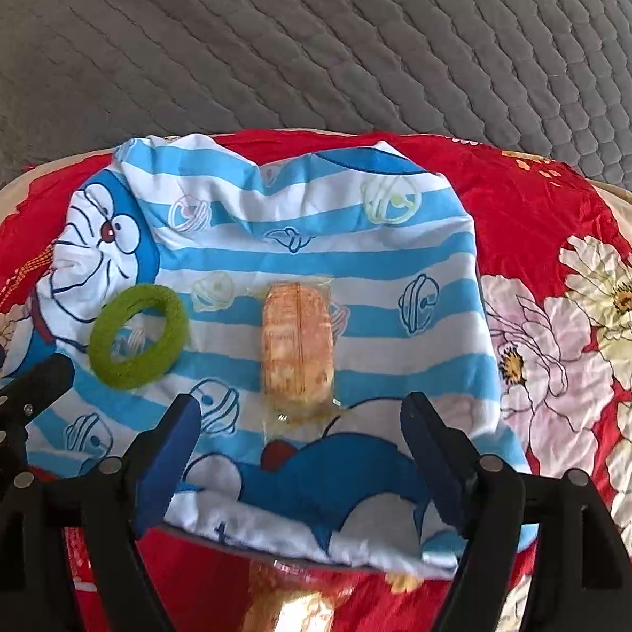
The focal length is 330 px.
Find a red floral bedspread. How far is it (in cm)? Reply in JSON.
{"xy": [546, 236], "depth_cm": 23.2}
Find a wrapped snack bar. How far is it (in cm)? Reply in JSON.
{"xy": [297, 349], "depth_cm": 17.4}
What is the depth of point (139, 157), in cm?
20.8
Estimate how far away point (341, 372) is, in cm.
19.1
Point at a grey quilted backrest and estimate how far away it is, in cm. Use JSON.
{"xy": [359, 44], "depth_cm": 31.7}
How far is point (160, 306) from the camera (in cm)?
22.1
